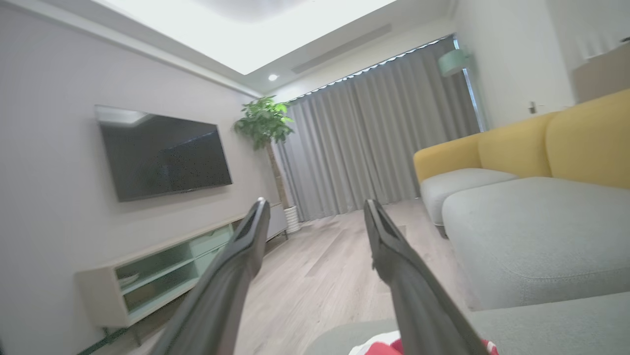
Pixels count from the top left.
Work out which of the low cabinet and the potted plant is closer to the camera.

low cabinet

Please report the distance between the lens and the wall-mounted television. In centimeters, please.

207

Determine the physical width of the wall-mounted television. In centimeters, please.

73

